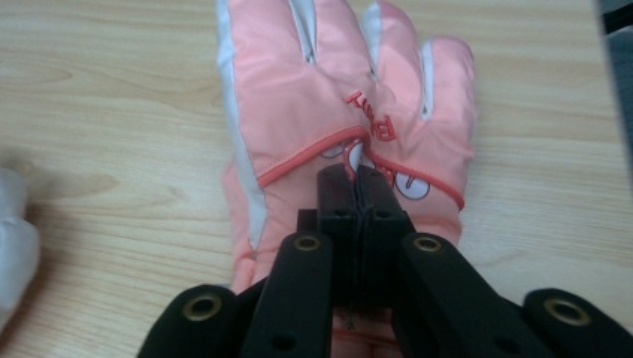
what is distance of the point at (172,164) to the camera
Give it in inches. approx. 6.3 in
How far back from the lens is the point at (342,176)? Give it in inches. approx. 3.8 in
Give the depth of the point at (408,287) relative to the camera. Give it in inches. approx. 2.7 in
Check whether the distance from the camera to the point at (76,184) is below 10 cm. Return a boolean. false
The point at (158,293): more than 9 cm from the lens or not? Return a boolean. true
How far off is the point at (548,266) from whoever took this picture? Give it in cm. approx. 12.1 cm
